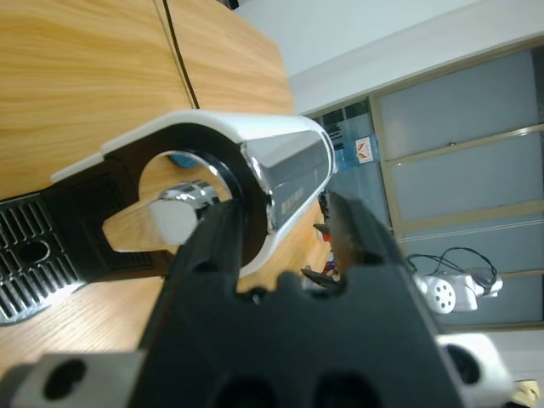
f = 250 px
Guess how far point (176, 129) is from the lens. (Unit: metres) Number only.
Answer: 0.13
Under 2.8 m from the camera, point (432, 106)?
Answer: yes
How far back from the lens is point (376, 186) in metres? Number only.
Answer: 2.12
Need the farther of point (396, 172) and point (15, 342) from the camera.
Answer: point (396, 172)
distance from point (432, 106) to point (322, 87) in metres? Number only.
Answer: 0.81
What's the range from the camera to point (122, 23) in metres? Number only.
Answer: 0.31
